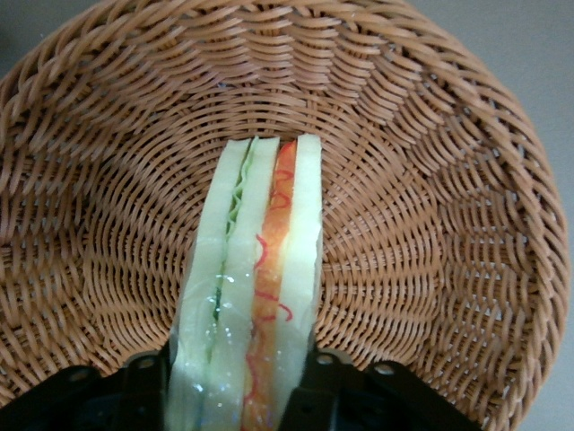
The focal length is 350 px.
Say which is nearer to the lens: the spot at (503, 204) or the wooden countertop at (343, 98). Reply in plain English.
I'd need a view that shows the wooden countertop, and this one doesn't.
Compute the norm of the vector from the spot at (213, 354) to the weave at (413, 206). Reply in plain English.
The 3D distance between the spot at (213, 354) and the weave at (413, 206) comes to 13.2 centimetres.
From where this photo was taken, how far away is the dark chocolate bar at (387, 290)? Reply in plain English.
The camera can't see the dark chocolate bar from here.
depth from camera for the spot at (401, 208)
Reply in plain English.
From where the picture was taken, the spot at (401, 208) is about 19.2 centimetres away.
